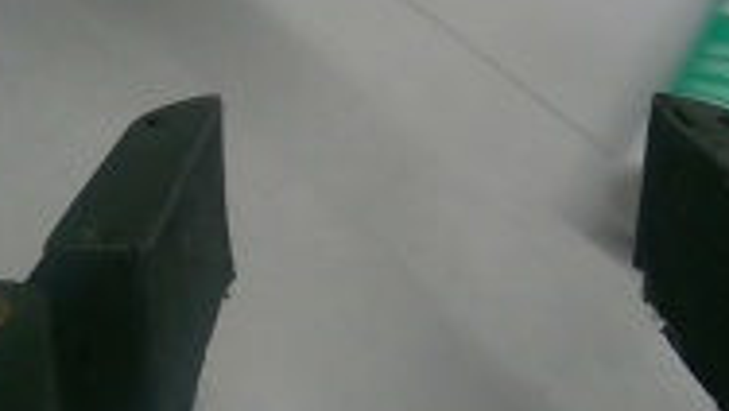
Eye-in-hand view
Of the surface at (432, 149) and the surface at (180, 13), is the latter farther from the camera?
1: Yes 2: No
1
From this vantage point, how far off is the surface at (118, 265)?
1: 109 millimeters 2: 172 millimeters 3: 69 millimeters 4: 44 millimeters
3
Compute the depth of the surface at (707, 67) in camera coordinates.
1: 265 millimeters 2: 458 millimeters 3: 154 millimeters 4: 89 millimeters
3
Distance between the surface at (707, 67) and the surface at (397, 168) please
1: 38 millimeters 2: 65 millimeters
2
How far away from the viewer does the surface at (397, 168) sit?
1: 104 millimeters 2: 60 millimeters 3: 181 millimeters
3
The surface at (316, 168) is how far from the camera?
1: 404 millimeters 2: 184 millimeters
2
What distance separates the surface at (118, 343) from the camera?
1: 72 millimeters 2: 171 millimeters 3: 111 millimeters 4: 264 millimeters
1
